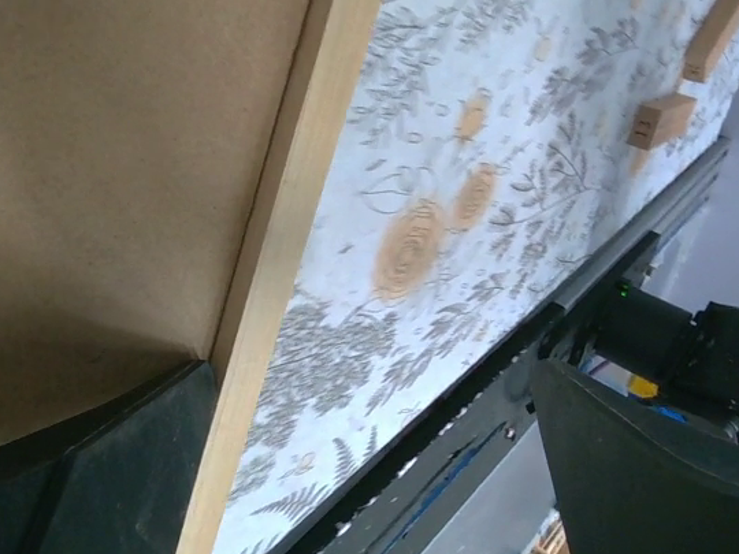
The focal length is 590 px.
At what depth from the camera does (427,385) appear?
0.290 metres

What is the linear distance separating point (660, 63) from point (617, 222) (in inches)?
4.71

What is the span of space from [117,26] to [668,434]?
0.113m

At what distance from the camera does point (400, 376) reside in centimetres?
26.3

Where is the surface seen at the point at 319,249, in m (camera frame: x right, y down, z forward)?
(-0.015, -0.008, 0.182)

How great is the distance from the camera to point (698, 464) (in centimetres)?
7.7

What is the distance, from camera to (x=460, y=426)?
1.160 feet

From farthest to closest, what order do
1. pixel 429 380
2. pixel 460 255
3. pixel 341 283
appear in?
pixel 429 380 → pixel 460 255 → pixel 341 283

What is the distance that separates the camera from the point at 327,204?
175 mm

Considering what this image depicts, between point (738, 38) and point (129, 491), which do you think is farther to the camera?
point (738, 38)

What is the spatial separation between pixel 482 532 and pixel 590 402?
45.5cm

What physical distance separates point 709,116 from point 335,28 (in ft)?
1.633

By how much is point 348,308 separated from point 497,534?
461 millimetres

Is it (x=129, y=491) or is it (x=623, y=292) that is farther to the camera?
(x=623, y=292)

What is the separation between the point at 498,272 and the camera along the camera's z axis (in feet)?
0.980

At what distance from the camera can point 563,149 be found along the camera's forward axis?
0.293 meters

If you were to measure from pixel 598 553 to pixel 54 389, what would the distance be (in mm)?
112

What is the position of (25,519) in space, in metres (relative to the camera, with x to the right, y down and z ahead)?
(-0.041, 0.029, 0.070)

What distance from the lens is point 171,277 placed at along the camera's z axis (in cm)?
13.2

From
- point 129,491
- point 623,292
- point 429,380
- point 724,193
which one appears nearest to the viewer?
point 129,491

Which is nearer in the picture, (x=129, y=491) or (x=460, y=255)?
(x=129, y=491)

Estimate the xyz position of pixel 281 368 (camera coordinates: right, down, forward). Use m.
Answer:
(-0.029, 0.030, 0.193)

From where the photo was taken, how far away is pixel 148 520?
0.108 metres
